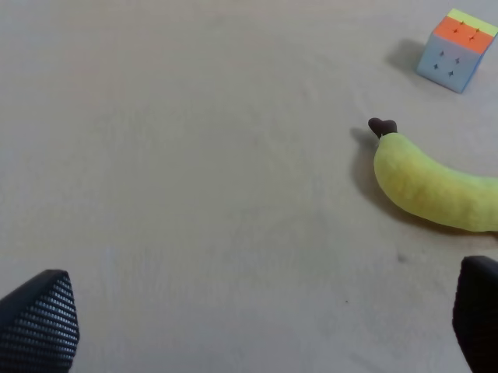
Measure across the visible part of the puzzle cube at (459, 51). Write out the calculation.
Real size ≈ 5.6 cm
Opposite edges: (429, 36), (479, 61)
Apparent size = sqrt((479 - 429)^2 + (61 - 36)^2) = 56 px
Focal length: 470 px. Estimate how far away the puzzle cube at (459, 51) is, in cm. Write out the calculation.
Distance from the camera = focal length * real size / apparent size = 470 * 5.6 / 56 = 47.0 cm
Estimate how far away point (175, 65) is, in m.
0.529
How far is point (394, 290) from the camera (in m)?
0.393
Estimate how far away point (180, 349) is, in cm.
35.8
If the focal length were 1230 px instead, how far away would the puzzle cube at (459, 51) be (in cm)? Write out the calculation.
Distance from the camera = focal length * real size / apparent size = 1230 * 5.6 / 56 = 123.0 cm
